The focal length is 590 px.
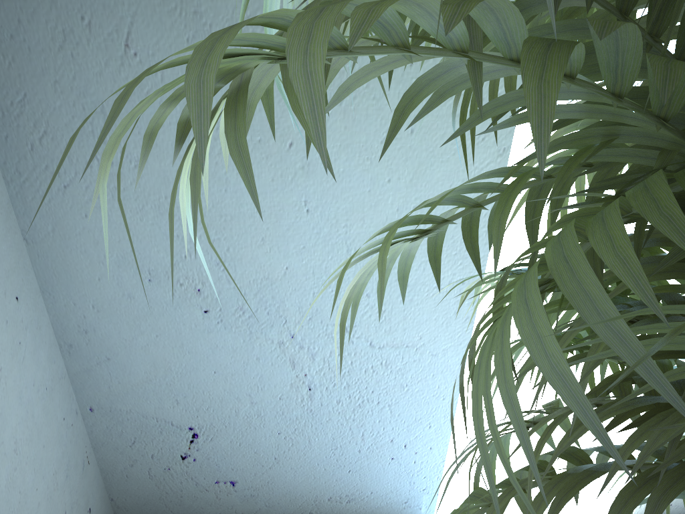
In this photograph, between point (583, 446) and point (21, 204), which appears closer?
point (21, 204)

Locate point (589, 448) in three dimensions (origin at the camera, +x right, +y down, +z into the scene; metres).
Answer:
(0.18, 0.14, 0.43)

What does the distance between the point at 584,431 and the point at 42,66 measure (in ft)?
3.98

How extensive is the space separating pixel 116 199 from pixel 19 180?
0.21 m

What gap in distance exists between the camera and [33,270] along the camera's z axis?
146 cm

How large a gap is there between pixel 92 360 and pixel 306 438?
677mm

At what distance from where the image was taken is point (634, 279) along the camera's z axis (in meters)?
0.19

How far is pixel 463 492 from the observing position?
2.32 metres

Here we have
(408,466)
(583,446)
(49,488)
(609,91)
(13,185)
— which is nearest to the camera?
(609,91)

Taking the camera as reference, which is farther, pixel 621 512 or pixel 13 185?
pixel 13 185

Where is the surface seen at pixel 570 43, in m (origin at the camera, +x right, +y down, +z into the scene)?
(0.08, -0.07, 0.20)

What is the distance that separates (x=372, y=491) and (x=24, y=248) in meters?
1.33

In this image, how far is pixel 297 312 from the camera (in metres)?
1.55

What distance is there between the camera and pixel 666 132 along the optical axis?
11.0 inches

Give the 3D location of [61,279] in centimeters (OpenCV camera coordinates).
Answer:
(-70, 6, 147)

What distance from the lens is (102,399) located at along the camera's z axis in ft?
5.66

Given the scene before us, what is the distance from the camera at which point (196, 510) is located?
206 centimetres

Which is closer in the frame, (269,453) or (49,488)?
(49,488)

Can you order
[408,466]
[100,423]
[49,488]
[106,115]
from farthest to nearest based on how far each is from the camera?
1. [408,466]
2. [100,423]
3. [49,488]
4. [106,115]

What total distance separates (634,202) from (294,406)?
1636 millimetres

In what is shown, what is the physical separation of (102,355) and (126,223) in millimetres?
1566

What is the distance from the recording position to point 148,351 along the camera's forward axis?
1622mm

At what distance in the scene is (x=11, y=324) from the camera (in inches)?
53.4
